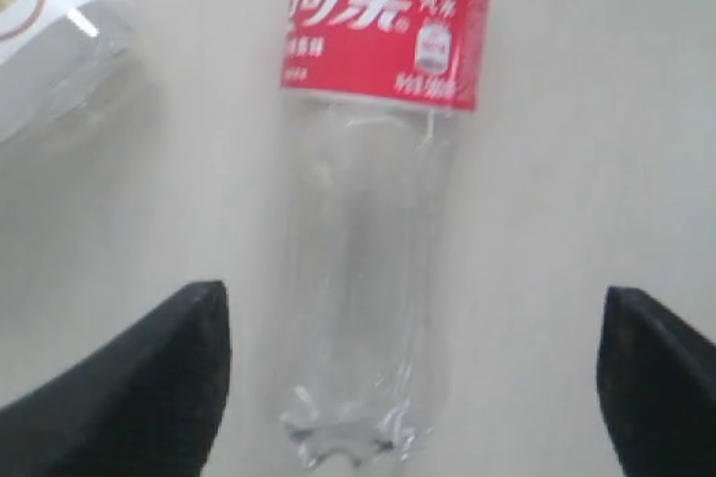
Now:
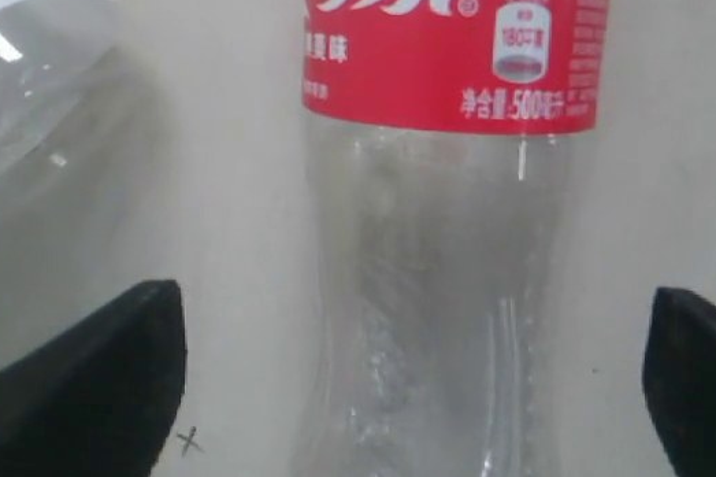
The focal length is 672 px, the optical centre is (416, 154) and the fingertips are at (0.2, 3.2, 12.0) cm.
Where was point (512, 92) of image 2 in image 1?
[426, 79]
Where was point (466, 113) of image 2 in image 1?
[397, 89]
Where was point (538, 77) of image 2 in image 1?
[442, 71]
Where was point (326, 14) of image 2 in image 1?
[309, 27]
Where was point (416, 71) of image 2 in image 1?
[368, 62]
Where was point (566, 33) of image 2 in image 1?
[459, 48]
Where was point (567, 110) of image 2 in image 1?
[458, 95]
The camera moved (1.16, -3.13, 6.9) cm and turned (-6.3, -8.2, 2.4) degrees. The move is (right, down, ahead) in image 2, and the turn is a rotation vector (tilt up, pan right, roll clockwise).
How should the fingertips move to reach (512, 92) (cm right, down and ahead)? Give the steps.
Match in image 1: (426, 79)
Lens distortion: small
Without the rotation = (426, 79) rotated by (6.3, 8.2, -2.4) degrees = (519, -1)
Parallax in y = -1 − 92 = -93 px
Pixels from centre = -1 − 154 = -155 px
Depth = (focal length × move down − pixels from centre × move ahead) / parallax = (672 × (-3.13) − (-155) × 6.9) / (-93) = (-2103.36 − (-1069.5)) / (-93) = -1033.86 / (-93) = 11.1 cm
Right of the camera = (x − centre x) × depth / focal length = (512 − 416) × 11.1 / 672 = 1.6 cm
Down from the camera = (y − centre y) × depth / focal length = (92 − 154) × 11.1 / 672 = -1.0 cm
From the fingertips = (right, down, depth) − fingertips = (1.6, -1.0, 11.1) − (0.2, 3.2, 12.0) = (1.4, -4.2, -0.9) cm
Between the fingers? no
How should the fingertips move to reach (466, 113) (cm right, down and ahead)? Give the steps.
Match in image 1: (397, 89)
Lens distortion: small
Without the rotation = (397, 89) rotated by (6.3, 8.2, -2.4) degrees = (490, 11)
Parallax in y = 11 − 113 = -102 px
Pixels from centre = 11 − 154 = -143 px
Depth = (focal length × move down − pixels from centre × move ahead) / parallax = (672 × (-3.13) − (-143) × 6.9) / (-102) = (-2103.36 − (-986.7)) / (-102) = -1116.66 / (-102) = 10.9 cm
Right of the camera = (x − centre x) × depth / focal length = (466 − 416) × 10.9 / 672 = 0.8 cm
Down from the camera = (y − centre y) × depth / focal length = (113 − 154) × 10.9 / 672 = -0.7 cm
From the fingertips = (right, down, depth) − fingertips = (0.8, -0.7, 10.9) − (0.2, 3.2, 12.0) = (0.6, -3.9, -1.1) cm
Between the fingers? no
